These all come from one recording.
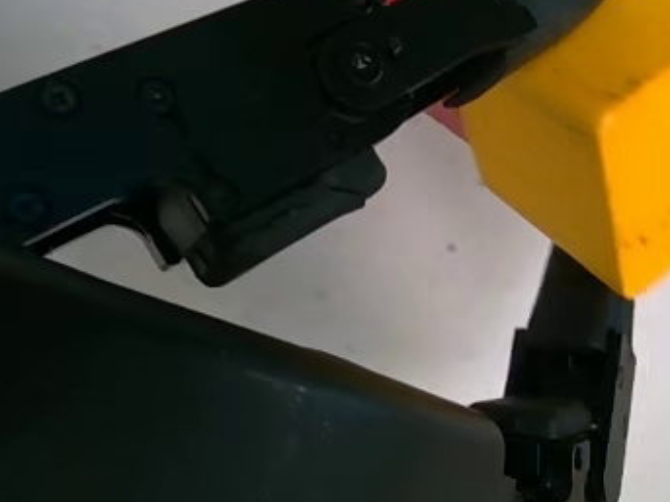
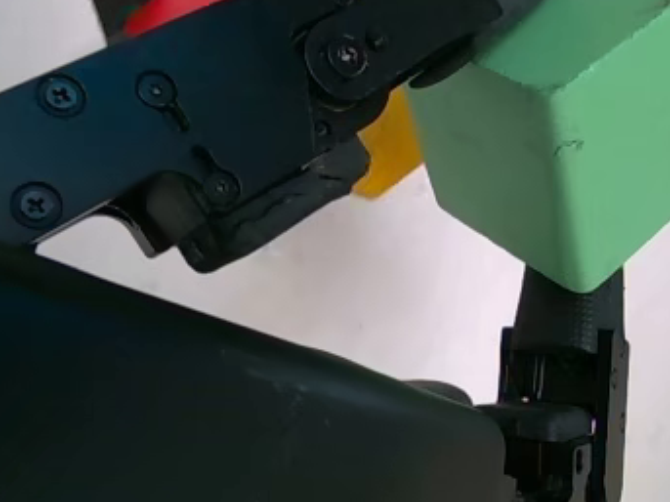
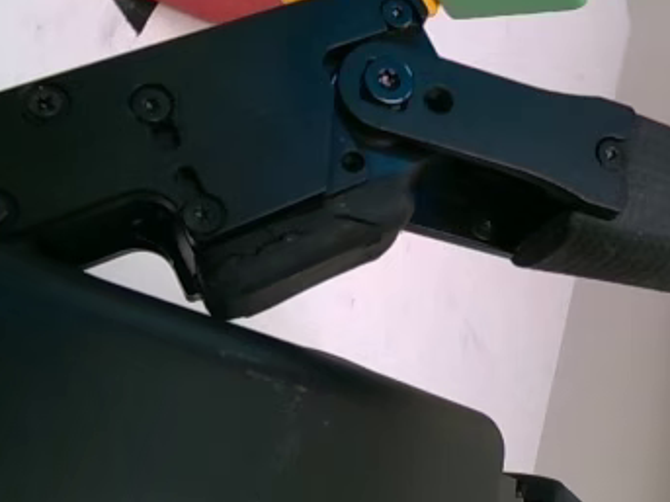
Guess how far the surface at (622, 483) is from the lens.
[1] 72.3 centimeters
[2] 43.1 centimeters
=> 1
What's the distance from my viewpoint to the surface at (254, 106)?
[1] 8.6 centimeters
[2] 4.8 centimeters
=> 1
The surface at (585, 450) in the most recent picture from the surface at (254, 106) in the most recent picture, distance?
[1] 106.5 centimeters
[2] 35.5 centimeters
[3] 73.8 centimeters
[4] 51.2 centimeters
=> 3
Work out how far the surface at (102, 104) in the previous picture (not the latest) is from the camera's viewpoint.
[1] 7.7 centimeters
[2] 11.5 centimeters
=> 1
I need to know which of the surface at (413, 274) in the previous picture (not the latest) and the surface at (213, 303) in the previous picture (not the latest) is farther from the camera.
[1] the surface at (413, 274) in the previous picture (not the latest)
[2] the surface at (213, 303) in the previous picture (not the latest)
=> 1
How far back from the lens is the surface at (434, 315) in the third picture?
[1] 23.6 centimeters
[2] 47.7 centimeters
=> 2
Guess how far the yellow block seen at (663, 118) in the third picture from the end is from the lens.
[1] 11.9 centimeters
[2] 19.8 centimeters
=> 1
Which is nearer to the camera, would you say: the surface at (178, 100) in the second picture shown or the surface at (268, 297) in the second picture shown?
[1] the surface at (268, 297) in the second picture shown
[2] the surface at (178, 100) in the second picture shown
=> 2
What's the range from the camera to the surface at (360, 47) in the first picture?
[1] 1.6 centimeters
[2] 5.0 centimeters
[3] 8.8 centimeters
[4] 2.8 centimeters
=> 3
